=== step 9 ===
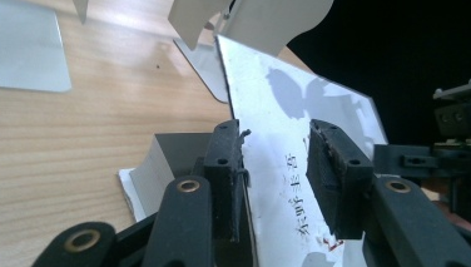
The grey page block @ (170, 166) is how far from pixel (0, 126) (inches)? 4.3
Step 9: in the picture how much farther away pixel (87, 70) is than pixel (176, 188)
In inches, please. 7.0
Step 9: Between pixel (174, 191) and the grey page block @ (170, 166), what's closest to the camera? pixel (174, 191)
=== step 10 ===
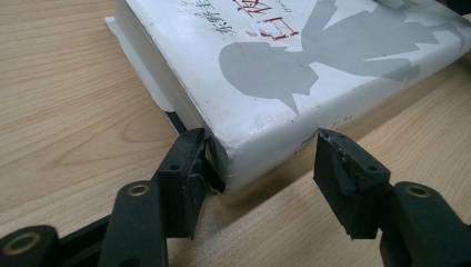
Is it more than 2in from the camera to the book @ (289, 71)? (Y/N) Y
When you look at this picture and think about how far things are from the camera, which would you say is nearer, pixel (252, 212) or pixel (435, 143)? pixel (252, 212)
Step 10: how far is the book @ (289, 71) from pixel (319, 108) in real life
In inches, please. 0.8
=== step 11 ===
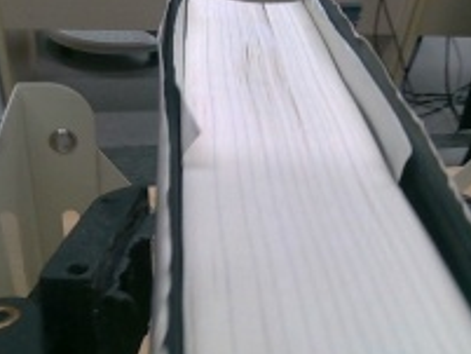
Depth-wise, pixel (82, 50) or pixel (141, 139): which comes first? pixel (141, 139)
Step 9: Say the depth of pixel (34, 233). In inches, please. 5.5
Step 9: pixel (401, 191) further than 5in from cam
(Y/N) N
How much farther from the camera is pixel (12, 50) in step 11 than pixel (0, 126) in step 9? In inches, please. 51.9
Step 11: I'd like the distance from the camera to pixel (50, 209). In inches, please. 7.5
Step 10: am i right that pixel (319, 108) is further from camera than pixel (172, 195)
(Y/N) Y
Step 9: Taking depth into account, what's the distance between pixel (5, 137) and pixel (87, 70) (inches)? 3.8
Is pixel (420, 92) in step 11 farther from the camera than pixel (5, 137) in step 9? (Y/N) Y
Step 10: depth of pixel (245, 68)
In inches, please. 3.8
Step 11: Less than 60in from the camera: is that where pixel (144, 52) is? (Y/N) N
